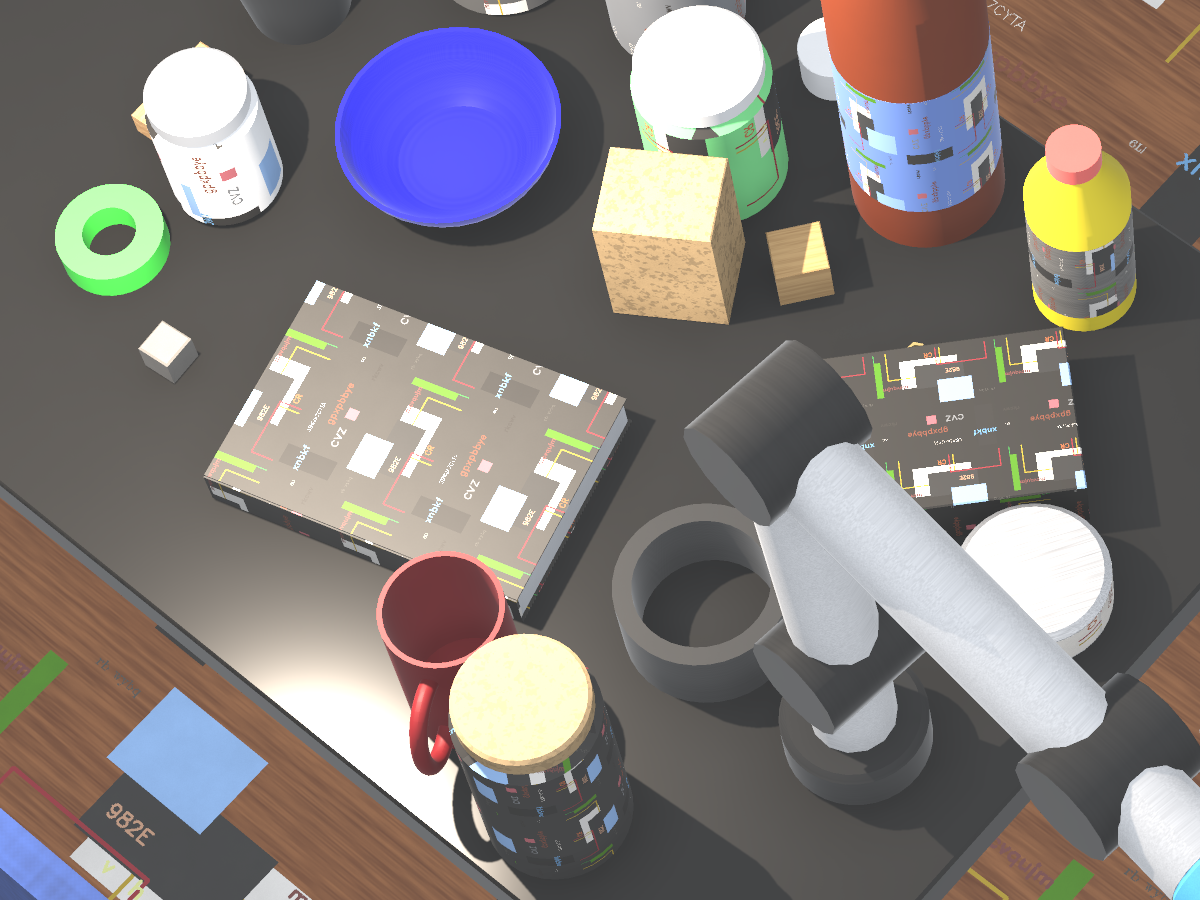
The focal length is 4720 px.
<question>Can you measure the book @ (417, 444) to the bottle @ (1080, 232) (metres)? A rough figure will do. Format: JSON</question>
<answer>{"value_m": 0.4}</answer>
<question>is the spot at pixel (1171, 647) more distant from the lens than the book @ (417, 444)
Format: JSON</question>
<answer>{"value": true}</answer>
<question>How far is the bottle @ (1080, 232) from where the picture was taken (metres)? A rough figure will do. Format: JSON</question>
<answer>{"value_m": 2.5}</answer>
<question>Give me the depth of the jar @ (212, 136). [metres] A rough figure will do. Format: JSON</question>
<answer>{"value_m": 2.7}</answer>
